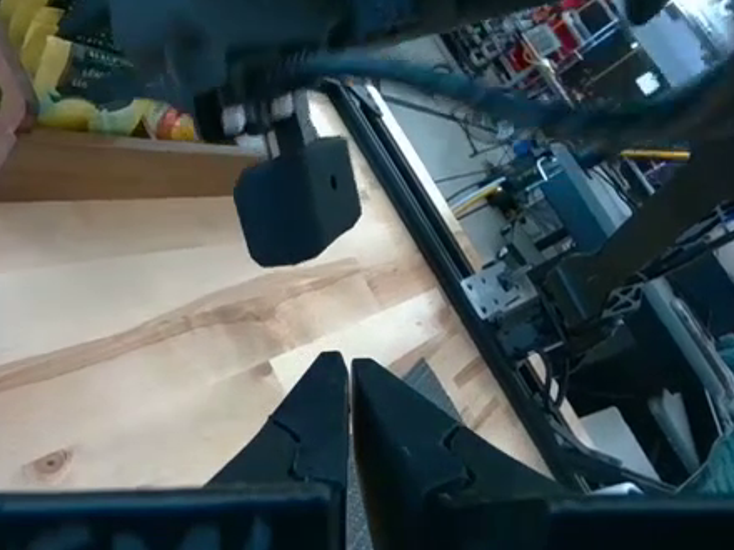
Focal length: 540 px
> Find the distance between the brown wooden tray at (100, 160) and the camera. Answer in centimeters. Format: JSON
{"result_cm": 27.4}
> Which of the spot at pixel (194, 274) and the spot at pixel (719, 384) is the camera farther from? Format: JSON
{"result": "spot at pixel (719, 384)"}
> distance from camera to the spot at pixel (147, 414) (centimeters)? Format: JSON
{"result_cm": 25.9}
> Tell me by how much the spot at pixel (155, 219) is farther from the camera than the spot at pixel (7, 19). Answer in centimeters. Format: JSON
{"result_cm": 10.5}
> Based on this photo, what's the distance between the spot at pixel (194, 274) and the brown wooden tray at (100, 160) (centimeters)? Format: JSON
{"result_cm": 9.2}
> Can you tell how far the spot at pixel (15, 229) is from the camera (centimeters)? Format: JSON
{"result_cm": 25.3}
